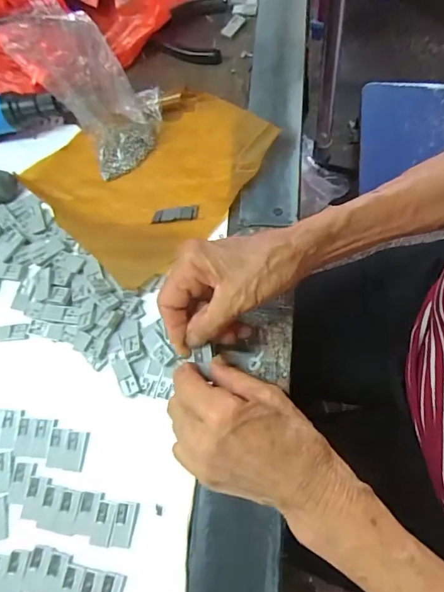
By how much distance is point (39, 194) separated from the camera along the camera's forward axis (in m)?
0.412

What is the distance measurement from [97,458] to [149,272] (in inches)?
5.68

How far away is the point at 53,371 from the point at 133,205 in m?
0.159

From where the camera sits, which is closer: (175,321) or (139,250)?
(175,321)

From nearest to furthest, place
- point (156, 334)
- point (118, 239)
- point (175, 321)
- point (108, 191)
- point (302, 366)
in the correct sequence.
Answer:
point (175, 321) → point (156, 334) → point (118, 239) → point (108, 191) → point (302, 366)

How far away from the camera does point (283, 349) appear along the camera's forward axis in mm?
326

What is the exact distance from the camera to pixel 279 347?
0.327m

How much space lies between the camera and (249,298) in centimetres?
26.6

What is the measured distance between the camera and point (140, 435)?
0.323m

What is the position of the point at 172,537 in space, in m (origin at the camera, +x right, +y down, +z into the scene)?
(-0.031, 0.159, 0.289)

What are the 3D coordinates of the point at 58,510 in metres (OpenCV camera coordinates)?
(-0.110, 0.148, 0.311)

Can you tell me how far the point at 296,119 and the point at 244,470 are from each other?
32.4 cm

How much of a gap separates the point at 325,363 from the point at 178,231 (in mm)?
215

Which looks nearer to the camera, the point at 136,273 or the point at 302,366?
the point at 136,273

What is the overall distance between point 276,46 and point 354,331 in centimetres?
31.8

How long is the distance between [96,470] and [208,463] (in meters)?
0.121

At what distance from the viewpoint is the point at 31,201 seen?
0.413 m

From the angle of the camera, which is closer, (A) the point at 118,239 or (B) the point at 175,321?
(B) the point at 175,321

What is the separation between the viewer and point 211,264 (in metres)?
0.273

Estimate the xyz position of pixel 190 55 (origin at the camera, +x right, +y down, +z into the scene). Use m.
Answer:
(-0.031, -0.257, 0.456)

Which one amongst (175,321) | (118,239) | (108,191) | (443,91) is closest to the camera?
(175,321)

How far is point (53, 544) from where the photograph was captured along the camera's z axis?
0.305 m

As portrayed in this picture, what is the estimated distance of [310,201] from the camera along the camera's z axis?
105.8cm
